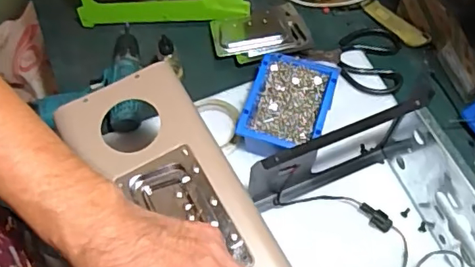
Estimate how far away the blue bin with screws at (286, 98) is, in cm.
78.2
